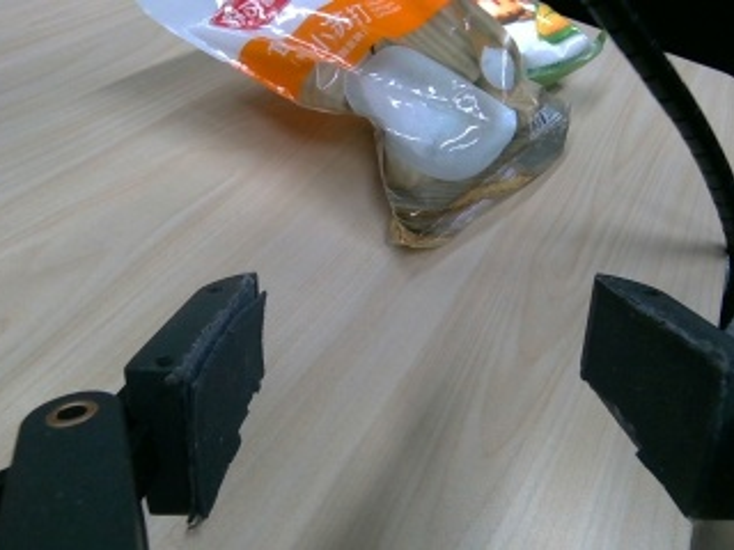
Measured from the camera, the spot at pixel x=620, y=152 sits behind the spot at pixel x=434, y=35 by 2 in.
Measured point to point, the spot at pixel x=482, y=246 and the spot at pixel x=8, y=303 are 8 in apart.
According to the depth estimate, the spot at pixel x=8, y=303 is 7 in from the camera.
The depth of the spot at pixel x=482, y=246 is 9 in.
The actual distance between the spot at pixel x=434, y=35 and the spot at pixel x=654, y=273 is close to 6 in.
